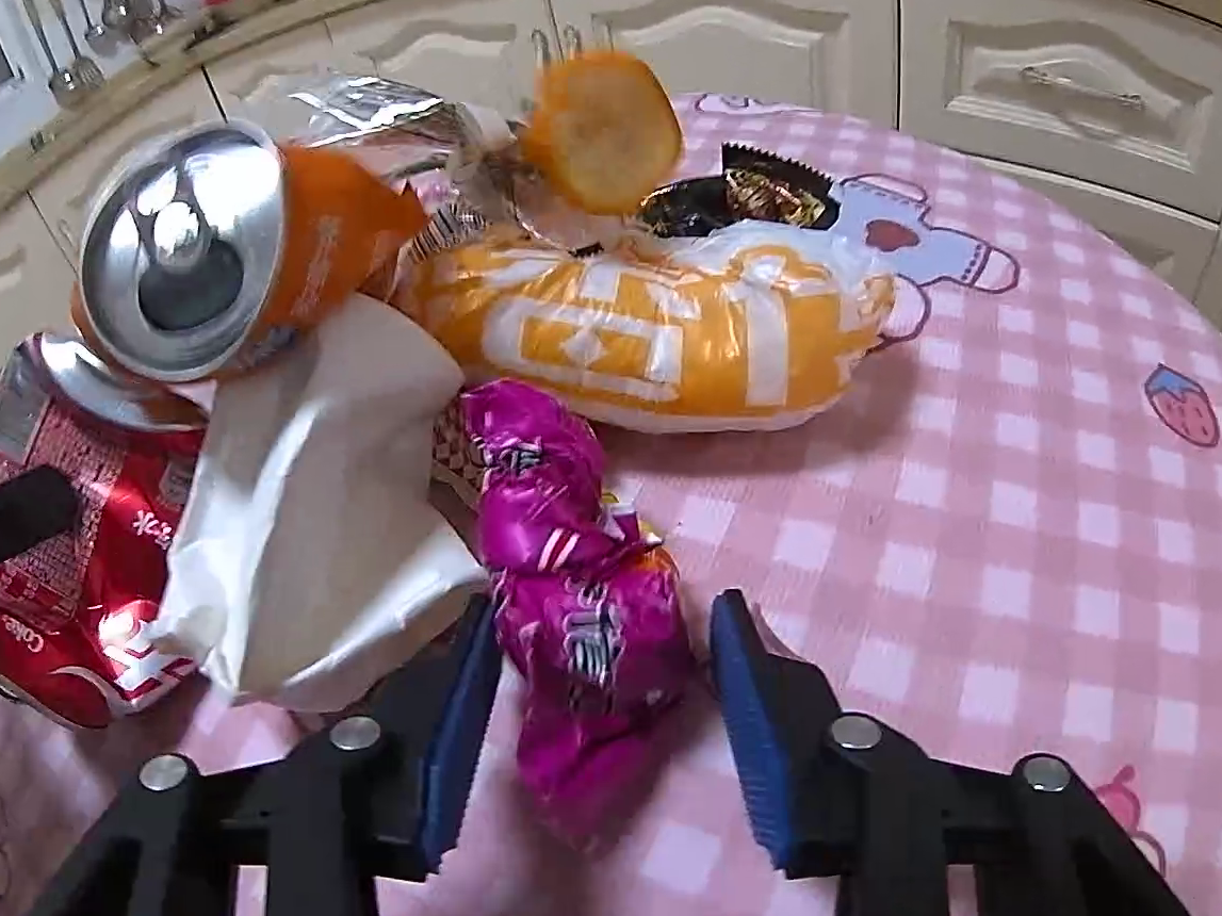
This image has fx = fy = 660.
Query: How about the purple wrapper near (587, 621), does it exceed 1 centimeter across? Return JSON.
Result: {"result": true}
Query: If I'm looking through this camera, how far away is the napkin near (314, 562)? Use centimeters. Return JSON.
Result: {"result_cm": 11}
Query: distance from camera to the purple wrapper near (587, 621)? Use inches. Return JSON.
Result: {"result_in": 4}
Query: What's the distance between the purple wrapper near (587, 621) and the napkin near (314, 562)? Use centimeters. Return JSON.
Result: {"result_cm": 5}
